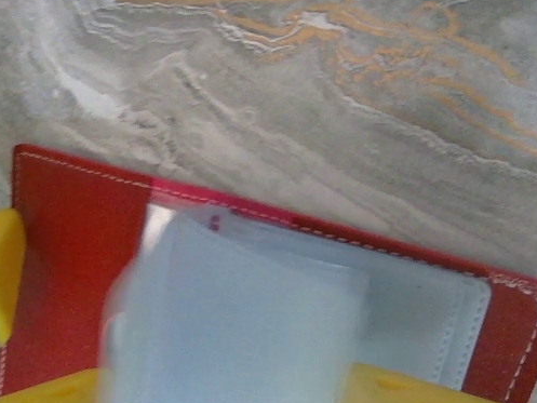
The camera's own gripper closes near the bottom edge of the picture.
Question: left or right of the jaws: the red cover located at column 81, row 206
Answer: left

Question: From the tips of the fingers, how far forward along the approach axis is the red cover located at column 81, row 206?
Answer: approx. 2.3 in

